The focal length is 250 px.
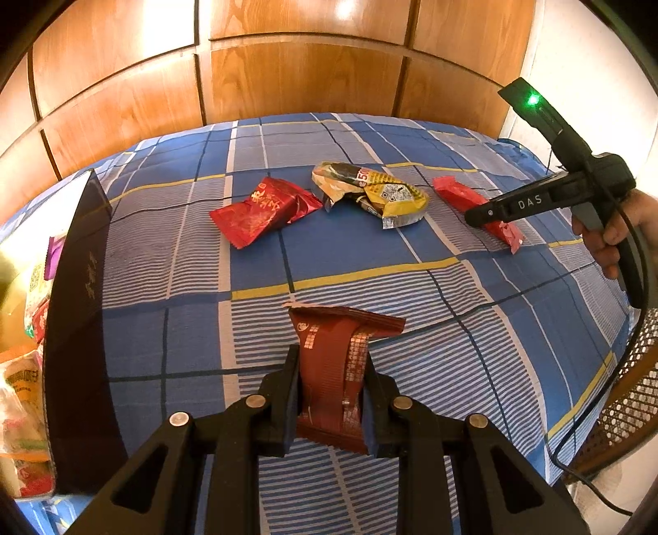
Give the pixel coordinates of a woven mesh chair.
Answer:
[629,412]

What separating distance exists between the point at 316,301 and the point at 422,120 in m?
0.548

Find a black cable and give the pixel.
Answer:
(571,430)

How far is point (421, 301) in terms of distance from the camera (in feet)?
0.493

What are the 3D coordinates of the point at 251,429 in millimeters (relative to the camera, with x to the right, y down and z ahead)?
(-22, 41, 62)

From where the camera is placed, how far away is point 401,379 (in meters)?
0.119

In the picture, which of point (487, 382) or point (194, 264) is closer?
point (487, 382)

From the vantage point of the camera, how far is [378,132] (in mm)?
334

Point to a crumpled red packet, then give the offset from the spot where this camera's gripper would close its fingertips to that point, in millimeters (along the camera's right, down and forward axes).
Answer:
[263, 210], offset (-44, -88, 37)

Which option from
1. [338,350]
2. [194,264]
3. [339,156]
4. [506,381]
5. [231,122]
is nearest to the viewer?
[338,350]

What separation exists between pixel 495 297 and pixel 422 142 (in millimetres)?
300

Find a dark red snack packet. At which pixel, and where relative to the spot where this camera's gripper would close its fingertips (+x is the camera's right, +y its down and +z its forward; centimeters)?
(333, 362), offset (0.3, -0.7, -4.1)

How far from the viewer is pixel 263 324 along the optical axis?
13.2 cm

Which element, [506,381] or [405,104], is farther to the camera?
[405,104]

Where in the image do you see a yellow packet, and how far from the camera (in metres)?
[378,191], 0.191 metres

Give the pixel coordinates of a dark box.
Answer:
(78, 313)

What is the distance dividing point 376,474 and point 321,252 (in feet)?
0.447

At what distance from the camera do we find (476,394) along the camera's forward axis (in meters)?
0.113

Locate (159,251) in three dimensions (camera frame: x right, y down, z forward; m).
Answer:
(-0.124, -0.026, 0.157)

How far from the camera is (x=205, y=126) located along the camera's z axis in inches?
14.05

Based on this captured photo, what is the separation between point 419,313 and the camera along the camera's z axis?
0.474ft

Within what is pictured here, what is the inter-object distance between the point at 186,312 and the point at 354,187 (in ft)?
0.507

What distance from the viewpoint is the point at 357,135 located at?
0.314 m
